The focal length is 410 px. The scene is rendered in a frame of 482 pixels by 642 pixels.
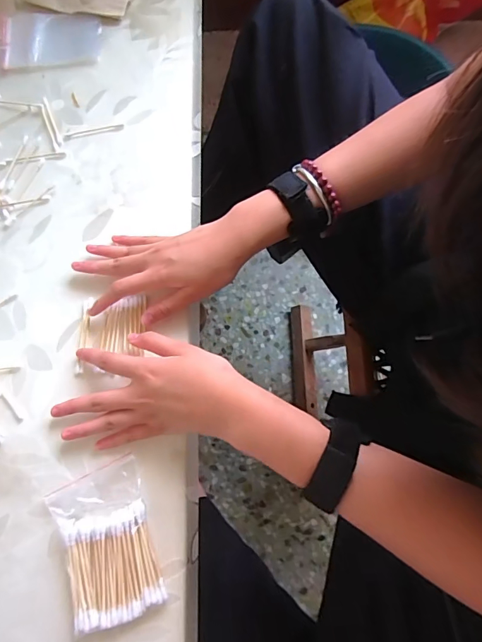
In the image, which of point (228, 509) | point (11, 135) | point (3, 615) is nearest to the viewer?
point (3, 615)

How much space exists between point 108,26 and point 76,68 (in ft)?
0.236

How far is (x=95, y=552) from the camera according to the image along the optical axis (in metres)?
0.335

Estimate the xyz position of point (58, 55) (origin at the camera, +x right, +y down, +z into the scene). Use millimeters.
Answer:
(-218, -319, 429)

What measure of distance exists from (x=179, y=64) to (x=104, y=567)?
51.0cm

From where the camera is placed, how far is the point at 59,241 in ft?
1.300

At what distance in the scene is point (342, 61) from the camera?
0.411m

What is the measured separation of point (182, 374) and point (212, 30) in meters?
0.874

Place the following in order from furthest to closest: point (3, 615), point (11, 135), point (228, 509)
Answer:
point (228, 509) > point (11, 135) > point (3, 615)

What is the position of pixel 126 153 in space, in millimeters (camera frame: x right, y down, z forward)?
(-129, -189, 422)

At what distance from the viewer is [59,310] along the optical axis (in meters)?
0.380

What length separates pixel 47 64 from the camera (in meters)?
0.429

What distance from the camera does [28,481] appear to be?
0.349m

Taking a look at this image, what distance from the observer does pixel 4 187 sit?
1.305 ft

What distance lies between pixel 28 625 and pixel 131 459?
0.139 metres

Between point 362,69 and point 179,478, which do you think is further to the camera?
point 362,69

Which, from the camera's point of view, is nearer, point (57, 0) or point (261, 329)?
point (57, 0)

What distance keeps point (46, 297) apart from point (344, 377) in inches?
22.65

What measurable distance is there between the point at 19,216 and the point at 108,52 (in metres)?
0.229

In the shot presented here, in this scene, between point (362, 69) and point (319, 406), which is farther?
point (319, 406)

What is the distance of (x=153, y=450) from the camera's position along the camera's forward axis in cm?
35.7

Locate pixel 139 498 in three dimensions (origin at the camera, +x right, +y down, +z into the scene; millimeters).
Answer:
(-86, 142, 348)

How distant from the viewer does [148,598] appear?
0.328m
